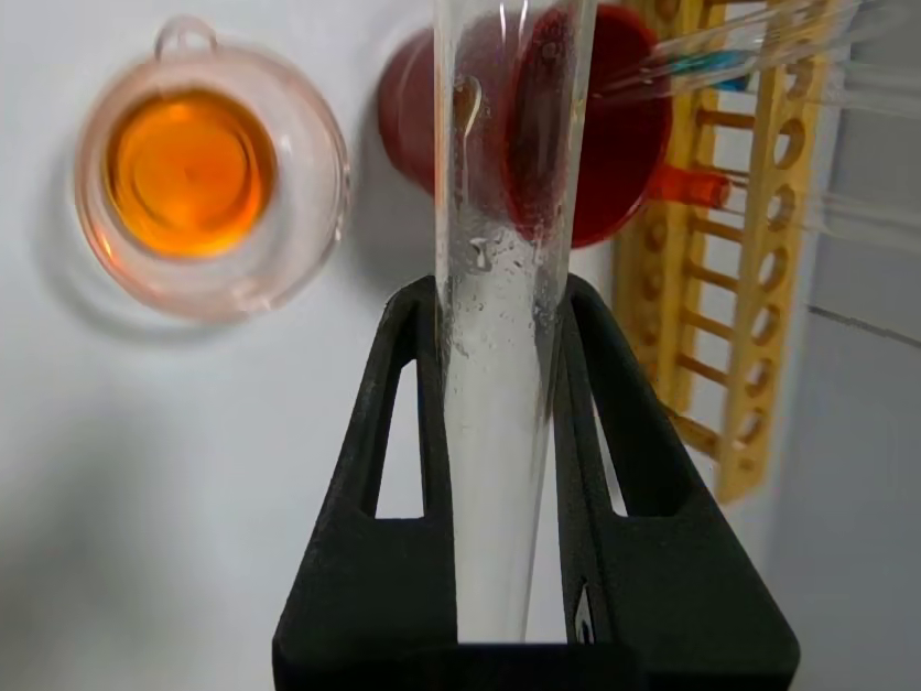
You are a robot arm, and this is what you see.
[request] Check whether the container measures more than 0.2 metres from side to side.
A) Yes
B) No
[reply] B)
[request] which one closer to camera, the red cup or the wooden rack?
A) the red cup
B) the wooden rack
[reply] A)
